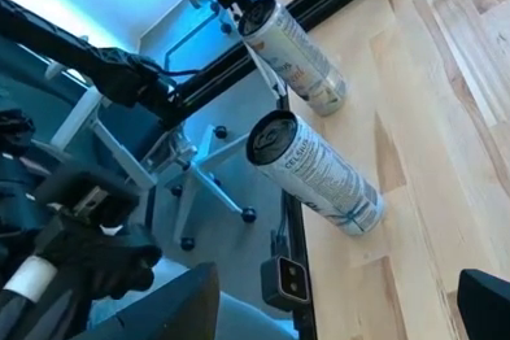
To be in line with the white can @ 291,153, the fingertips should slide 2.5 centimetres to the left.
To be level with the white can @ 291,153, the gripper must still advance 24.4 centimetres.
